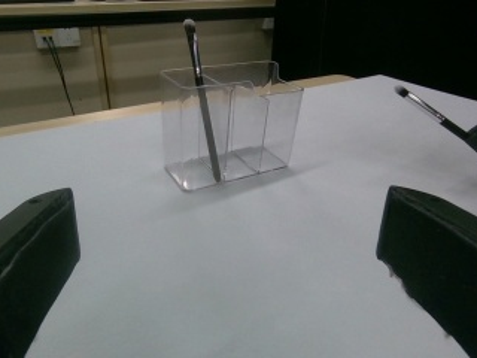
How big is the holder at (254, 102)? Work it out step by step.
Physical size: about 13.1 cm
Opposite edges: (163, 131), (296, 119)
Apparent size = sqrt((296 - 163)^2 + (131 - 119)^2) = 134 px
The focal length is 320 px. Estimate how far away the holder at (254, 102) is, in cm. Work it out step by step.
Depth = focal length * physical size / apparent size = 320 * 13.1 / 134 = 31.3 cm
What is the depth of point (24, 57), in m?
1.279
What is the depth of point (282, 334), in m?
0.186
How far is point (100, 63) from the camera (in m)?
1.438
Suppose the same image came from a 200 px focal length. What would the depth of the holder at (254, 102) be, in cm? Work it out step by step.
Depth = focal length * physical size / apparent size = 200 * 13.1 / 134 = 19.6 cm
